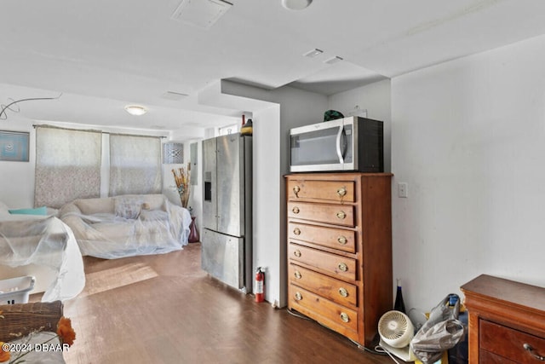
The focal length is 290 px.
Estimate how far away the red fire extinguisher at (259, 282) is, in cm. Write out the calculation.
Edges: (259, 266), (259, 302)
True span ≈ 37.6 cm
Span in the image = 302 - 266 = 36 px
Distance from the camera = focal length * true span / span in the image = 290 * 37.6 / 36 = 302.9 cm
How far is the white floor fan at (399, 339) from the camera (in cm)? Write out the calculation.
Edges: (396, 310), (397, 357)
True span ≈ 34.1 cm
Span in the image = sqrt((397 - 396)^2 + (357 - 310)^2) = 47 px
Distance from the camera = focal length * true span / span in the image = 290 * 34.1 / 47 = 210.4 cm
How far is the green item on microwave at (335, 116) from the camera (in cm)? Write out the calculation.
Edges: (323, 119), (343, 115)
True span ≈ 18.8 cm
Span in the image = sqrt((343 - 323)^2 + (119 - 115)^2) = 20 px
Distance from the camera = focal length * true span / span in the image = 290 * 18.8 / 20 = 272.6 cm
